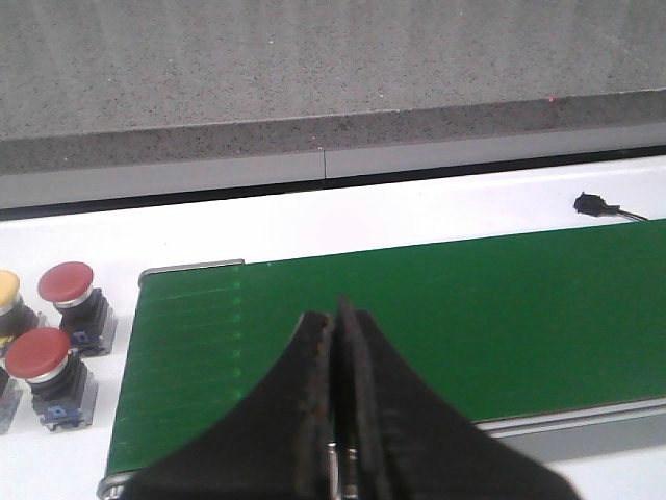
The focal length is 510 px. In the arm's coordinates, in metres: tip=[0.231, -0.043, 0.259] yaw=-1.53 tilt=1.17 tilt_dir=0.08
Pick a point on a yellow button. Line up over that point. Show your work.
Yellow button: pixel (7, 278)
Spot straight below the gripper: below the image
Gap right in the image ≈ -0.250 m
Gap up in the image ≈ 0.189 m
Image right, in the arm's axes = (cos(yaw), sin(yaw)) = (cos(-1.53), sin(-1.53)) = (0.041, -0.999)
Image up, in the arm's axes = (-sin(yaw), cos(yaw)) = (0.999, 0.041)
Move = gap right · image right + gap up · image up = -0.250 · (0.041, -0.999) + 0.189 · (0.999, 0.041) = (0.179, 0.257) m
New position = tip + move = (0.231, -0.043) + (0.179, 0.257) = (0.410, 0.214) m
Length of the move = √(0.179² + 0.257²) = 0.313 m
Lined up to begin with (within 0.02 m)? 0.313 ≥ 0.02, so no
